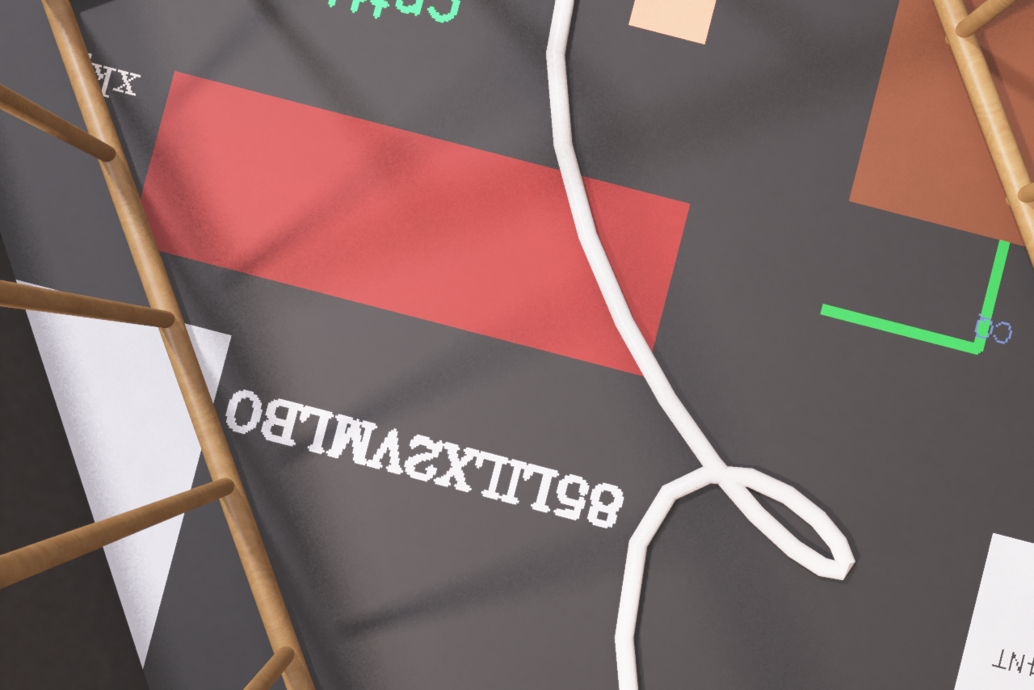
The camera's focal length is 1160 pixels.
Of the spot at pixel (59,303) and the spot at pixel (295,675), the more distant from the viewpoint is the spot at pixel (295,675).
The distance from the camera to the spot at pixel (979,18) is 308 mm.
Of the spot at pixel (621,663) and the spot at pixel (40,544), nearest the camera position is the spot at pixel (40,544).
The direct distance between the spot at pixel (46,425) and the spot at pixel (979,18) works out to 274 mm.
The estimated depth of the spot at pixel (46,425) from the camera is 315 mm.
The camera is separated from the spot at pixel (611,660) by 326 mm.
